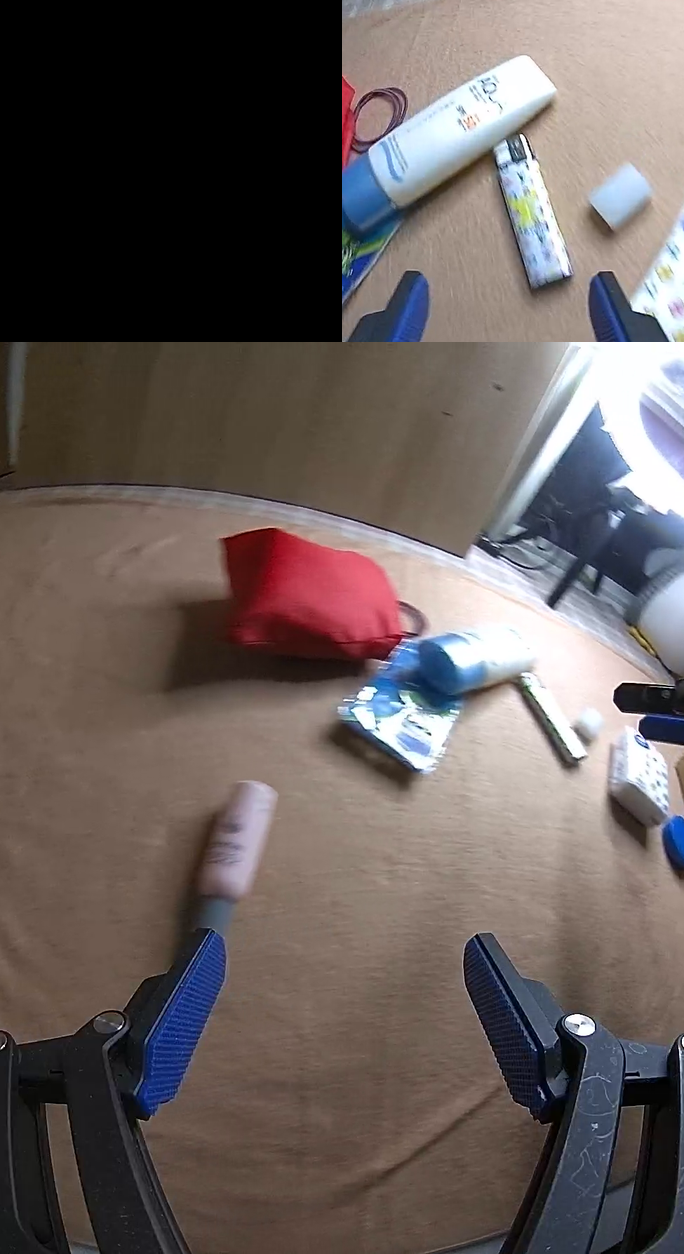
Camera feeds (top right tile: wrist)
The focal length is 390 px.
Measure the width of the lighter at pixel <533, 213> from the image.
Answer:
~2.3cm
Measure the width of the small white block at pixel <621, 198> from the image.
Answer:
~3.0cm
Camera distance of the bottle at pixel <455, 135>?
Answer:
~21.3cm
